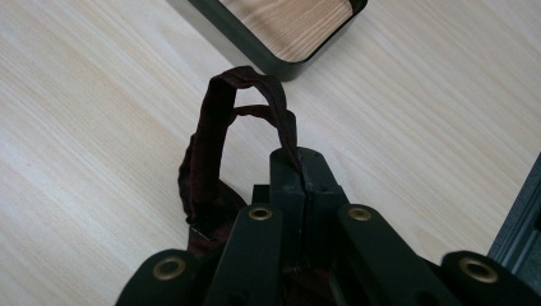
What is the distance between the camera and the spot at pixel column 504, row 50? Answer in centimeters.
26.2 centimeters
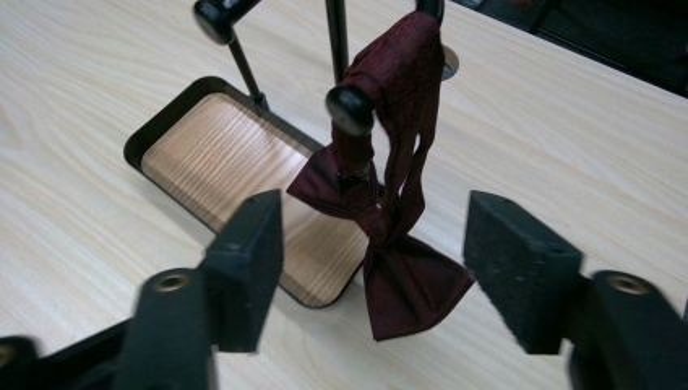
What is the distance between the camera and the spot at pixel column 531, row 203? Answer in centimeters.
27.8 centimeters
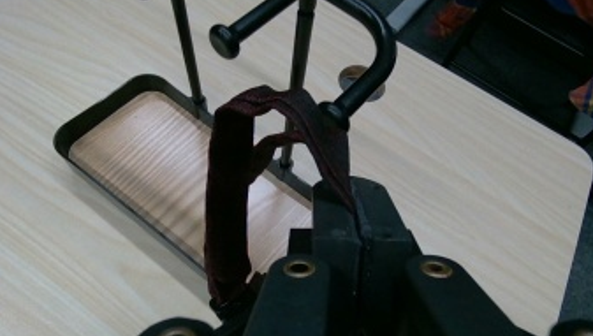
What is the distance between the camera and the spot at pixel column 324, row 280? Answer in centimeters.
6.9 centimeters
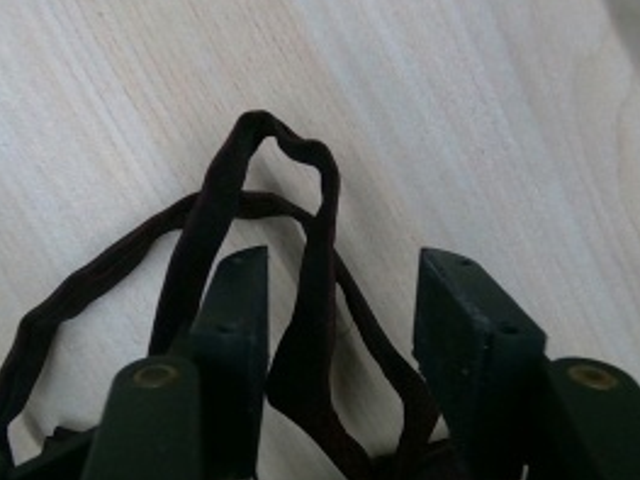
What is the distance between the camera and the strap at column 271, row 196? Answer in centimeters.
12.9 centimeters
